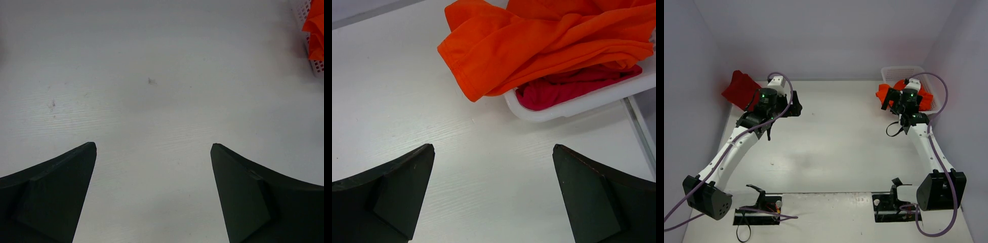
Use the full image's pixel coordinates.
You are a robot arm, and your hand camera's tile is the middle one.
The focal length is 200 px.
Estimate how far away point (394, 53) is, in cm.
40.4
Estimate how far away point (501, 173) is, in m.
0.341
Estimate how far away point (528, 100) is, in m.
0.256
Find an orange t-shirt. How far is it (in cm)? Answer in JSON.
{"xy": [534, 40], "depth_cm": 24.5}
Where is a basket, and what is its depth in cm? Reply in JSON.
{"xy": [575, 103], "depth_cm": 24.9}
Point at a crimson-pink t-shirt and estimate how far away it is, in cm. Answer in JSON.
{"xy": [570, 86], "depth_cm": 28.1}
